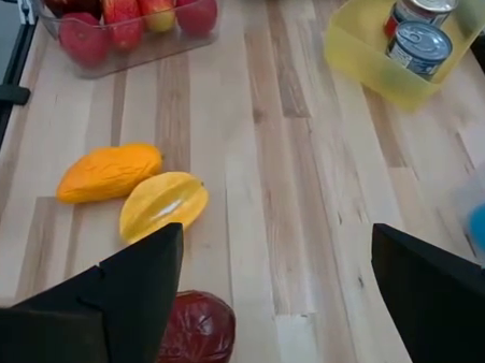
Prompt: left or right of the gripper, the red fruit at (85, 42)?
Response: left

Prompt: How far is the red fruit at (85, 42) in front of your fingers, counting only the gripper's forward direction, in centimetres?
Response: 38.7

